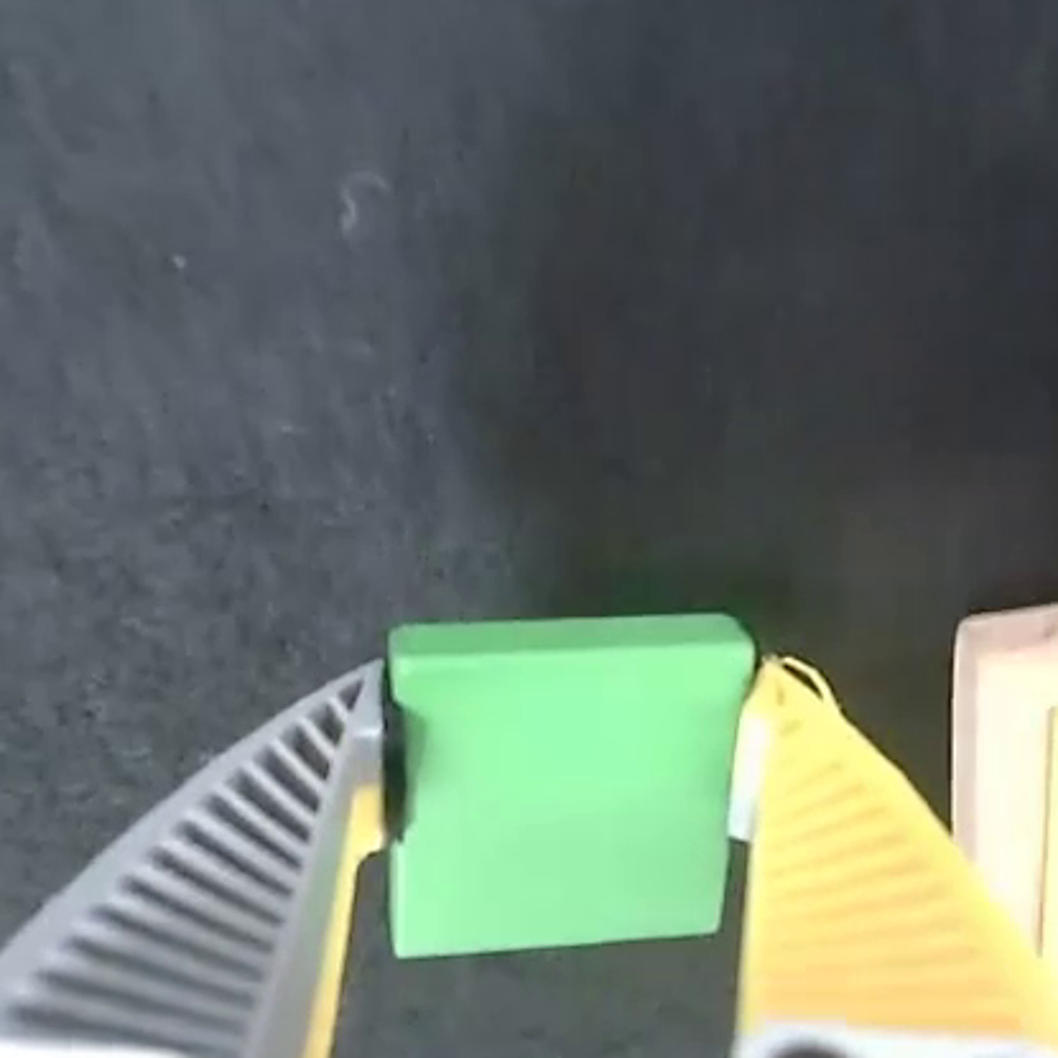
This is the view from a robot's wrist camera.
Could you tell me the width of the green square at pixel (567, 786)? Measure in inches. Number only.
1.4
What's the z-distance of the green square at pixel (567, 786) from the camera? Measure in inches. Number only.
5.0
